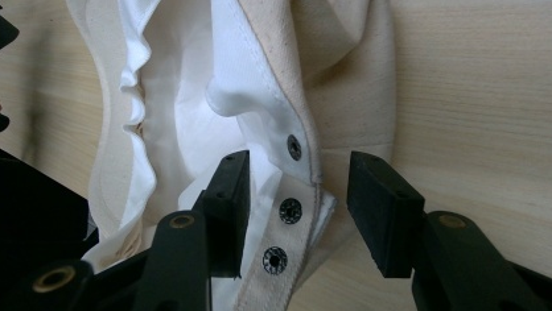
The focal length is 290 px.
From the camera, how far is the point at (x=227, y=79)? Round it. Say it as you would aloud.

nine centimetres

What's the camera depth reading for the point at (x=493, y=218)? Round it. Say it as you would aloud.

twelve centimetres

Give me the direct distance from the point at (x=402, y=237) to the point at (x=336, y=169). Round it. Say it as you would aloud.

four centimetres

How far into the scene is the snap strap seen at (x=287, y=214), counting from the camera? Round it. Say it as you would aloud.

eleven centimetres

What's the spatial distance between the point at (x=493, y=218) and the snap strap seen at (x=287, y=214)? Round it. Say it as you would aloud.

nine centimetres

